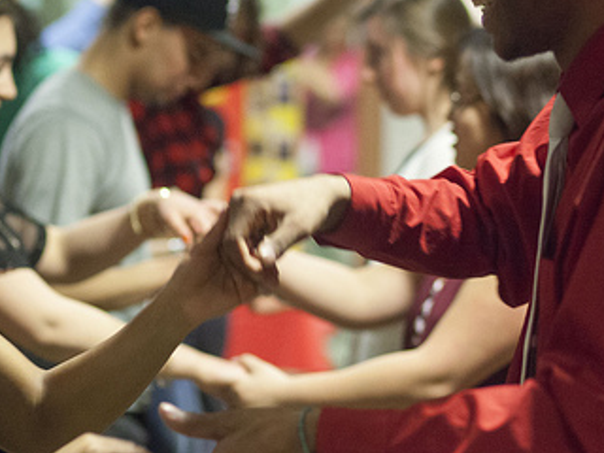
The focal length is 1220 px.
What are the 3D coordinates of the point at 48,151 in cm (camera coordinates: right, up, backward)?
(-63, 19, -303)

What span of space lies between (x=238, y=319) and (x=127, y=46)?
89.3 inches

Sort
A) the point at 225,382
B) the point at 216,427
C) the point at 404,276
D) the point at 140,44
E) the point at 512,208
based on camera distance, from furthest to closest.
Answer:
the point at 140,44, the point at 404,276, the point at 225,382, the point at 512,208, the point at 216,427

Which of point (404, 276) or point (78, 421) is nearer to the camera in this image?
point (78, 421)

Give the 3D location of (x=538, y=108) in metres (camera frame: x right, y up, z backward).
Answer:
(0.49, 0.24, -2.56)

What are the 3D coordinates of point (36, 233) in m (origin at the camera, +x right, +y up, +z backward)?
(-0.57, -0.01, -2.61)

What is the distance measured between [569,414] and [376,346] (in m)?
1.54

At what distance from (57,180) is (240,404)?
0.98 m

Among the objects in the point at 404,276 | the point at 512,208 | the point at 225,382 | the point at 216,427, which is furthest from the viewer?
the point at 404,276

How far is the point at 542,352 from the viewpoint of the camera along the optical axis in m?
1.39

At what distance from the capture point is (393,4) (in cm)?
325

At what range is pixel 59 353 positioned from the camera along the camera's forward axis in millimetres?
2250

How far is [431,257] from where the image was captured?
176cm

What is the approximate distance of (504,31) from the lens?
1571 millimetres

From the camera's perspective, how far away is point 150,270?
2.81m

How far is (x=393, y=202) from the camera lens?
1.76m

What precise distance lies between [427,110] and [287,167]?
111 inches

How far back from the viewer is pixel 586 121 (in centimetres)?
148

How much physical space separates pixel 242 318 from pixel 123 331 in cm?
363

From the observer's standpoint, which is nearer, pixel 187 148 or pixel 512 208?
pixel 512 208

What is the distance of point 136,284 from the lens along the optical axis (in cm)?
279

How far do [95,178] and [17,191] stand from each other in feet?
0.66

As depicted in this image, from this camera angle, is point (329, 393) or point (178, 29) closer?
point (329, 393)
